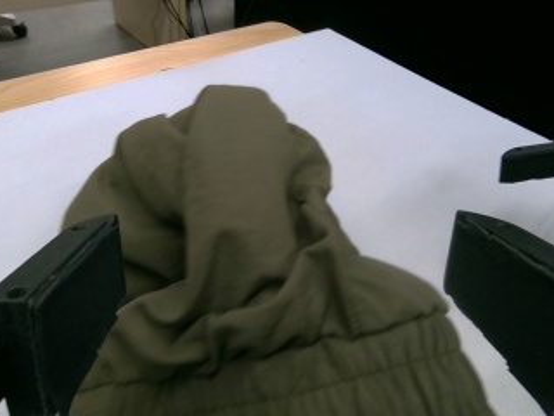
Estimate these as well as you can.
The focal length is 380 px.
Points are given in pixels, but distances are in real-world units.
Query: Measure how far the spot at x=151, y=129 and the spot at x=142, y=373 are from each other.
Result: Best guess: 11.5 cm.
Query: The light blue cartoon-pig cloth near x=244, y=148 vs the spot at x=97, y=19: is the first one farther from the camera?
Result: I'd need a view that shows the light blue cartoon-pig cloth, and this one doesn't.
